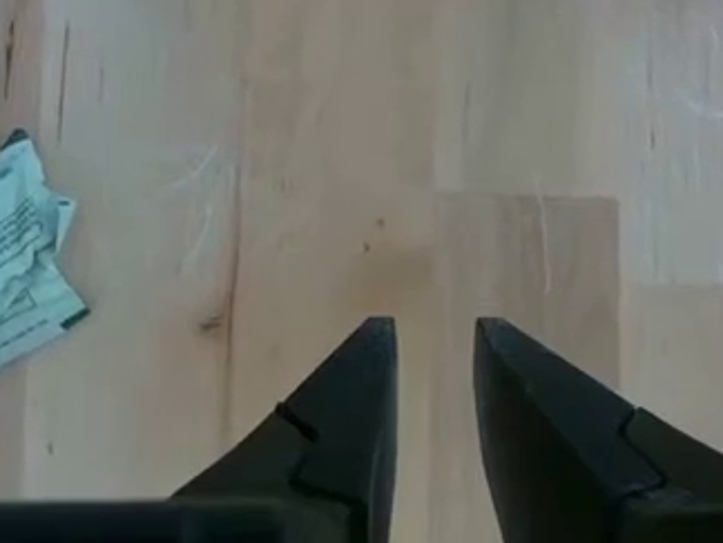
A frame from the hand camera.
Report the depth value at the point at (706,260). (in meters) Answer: The camera is 0.168 meters from the point at (706,260).
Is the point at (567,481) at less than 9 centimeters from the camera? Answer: Yes.
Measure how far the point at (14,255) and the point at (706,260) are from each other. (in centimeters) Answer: I'd say 15.4 centimeters.
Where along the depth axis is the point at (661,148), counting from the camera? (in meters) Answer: Close to 0.168 meters.
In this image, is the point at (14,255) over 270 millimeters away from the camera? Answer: No.
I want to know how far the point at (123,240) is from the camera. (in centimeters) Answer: It's roughly 16.4 centimeters from the lens.
